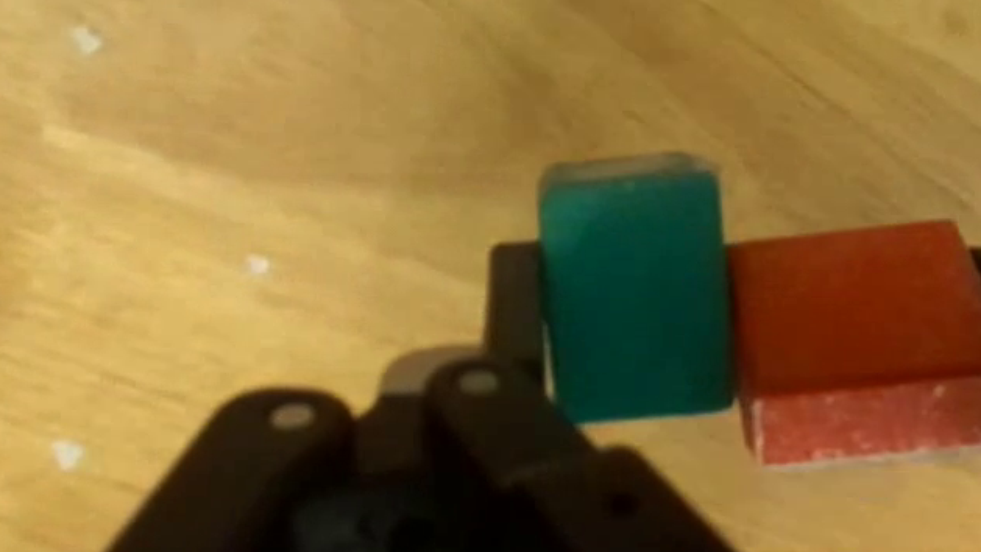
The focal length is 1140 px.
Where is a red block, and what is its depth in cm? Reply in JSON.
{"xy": [867, 332], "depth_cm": 15.0}
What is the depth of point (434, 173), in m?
0.215
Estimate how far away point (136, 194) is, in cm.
21.3
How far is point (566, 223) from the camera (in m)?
0.158
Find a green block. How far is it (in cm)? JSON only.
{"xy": [632, 236], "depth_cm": 15.8}
